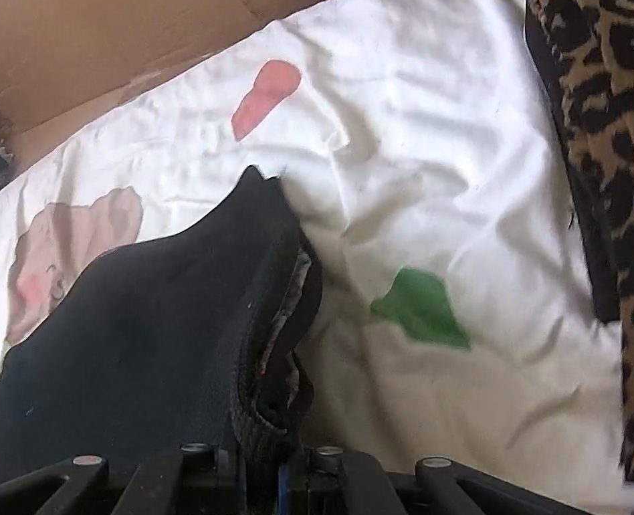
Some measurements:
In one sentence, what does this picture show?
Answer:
A black gripper is holding a bunched-up piece of dark fabric over a white printed cloth.
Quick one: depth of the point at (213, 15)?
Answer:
430 millimeters
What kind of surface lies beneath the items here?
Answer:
A wrinkled white printed cloth
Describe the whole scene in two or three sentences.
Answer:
A dark piece of fabric is pinched in a black gripper at the bottom of the view, above a creased white cloth with pink and green printed shapes. Leopard-print fabric with a black edge runs down the right side. Brown material that looks like cardboard is at the upper left.
